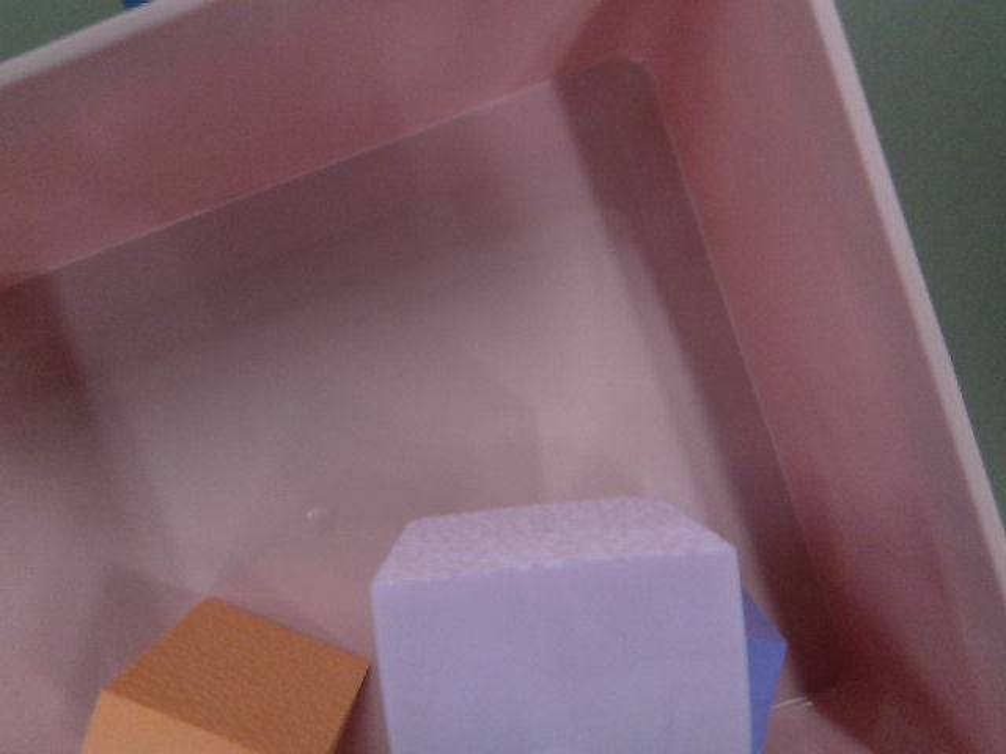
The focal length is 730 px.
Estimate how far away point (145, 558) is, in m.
0.251
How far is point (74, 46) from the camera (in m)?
0.140
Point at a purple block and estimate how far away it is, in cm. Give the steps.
Pixel: (563, 627)
Opposite edges: (376, 625), (742, 625)
Size in pixels = 742 − 376 = 366 px
True size ≈ 6.0 cm
Depth = focal length × true size / size in pixels = 730 × 6.0 / 366 = 12.0 cm
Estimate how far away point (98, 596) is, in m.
0.252
